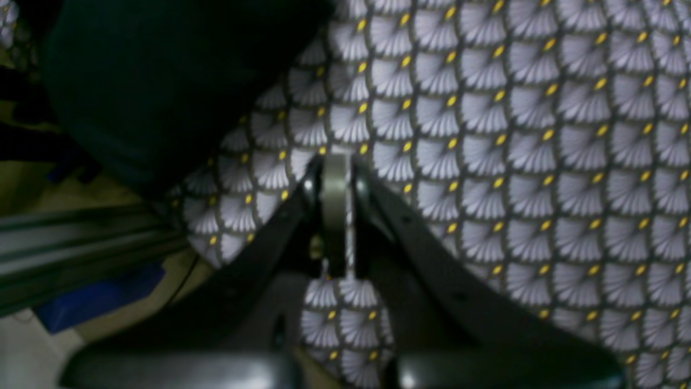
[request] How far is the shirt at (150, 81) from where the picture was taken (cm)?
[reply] 16.6
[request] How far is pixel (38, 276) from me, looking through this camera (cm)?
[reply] 23.3
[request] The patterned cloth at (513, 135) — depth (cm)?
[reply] 18.3
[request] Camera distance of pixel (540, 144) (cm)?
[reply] 18.1
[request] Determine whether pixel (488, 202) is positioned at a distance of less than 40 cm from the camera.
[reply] yes
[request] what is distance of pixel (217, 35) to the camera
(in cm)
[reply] 15.6
